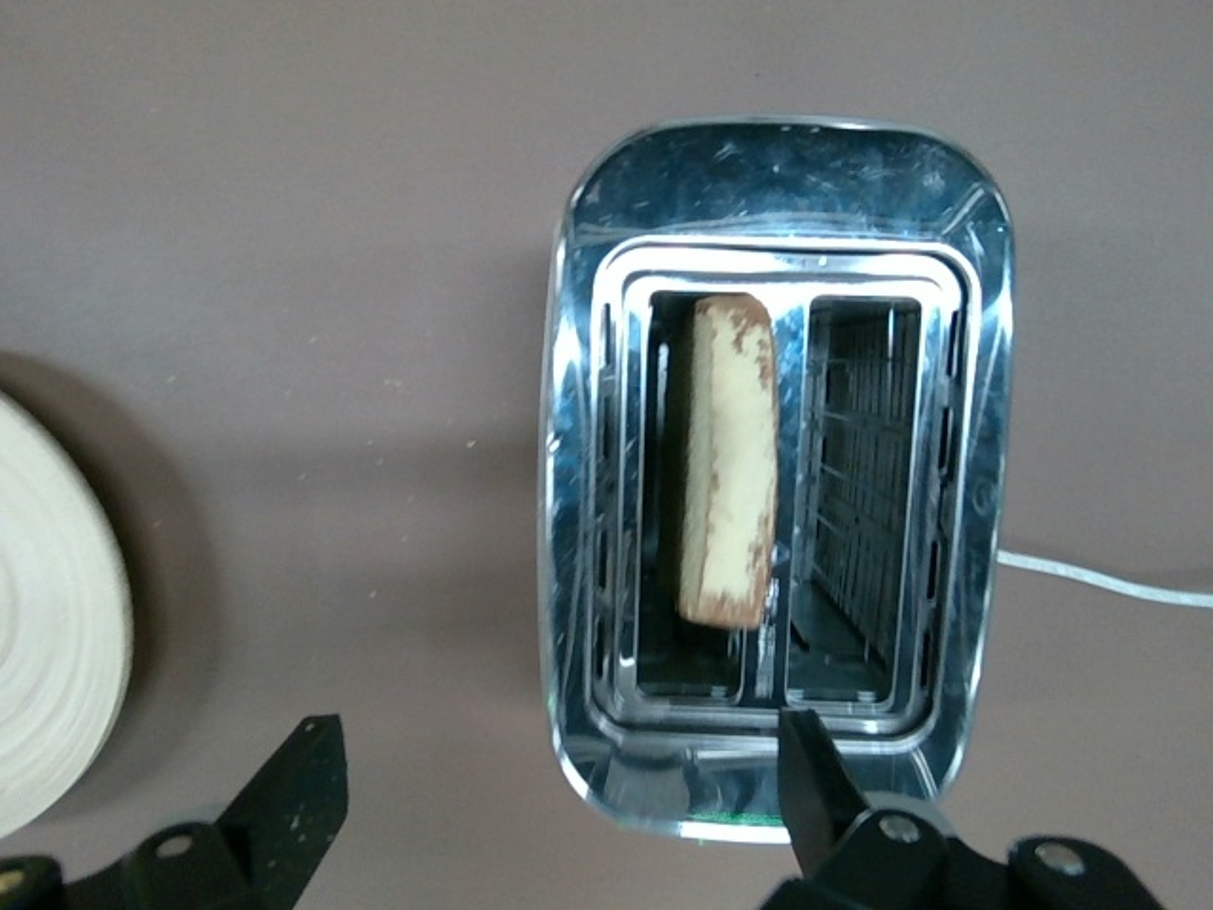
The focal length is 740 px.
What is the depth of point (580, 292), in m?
0.236
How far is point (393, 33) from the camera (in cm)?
39.7
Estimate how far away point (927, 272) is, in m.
0.231
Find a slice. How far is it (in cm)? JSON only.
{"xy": [734, 402], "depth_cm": 20.4}
